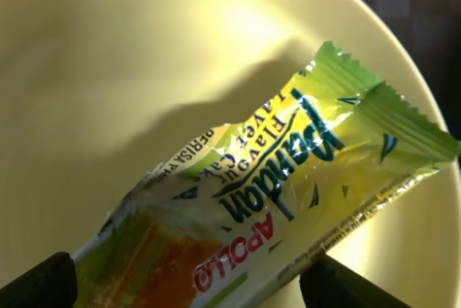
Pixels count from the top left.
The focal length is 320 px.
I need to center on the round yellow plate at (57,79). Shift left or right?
left
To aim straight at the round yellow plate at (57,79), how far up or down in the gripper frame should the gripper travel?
up: 46 mm
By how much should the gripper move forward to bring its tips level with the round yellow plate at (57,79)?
50 mm
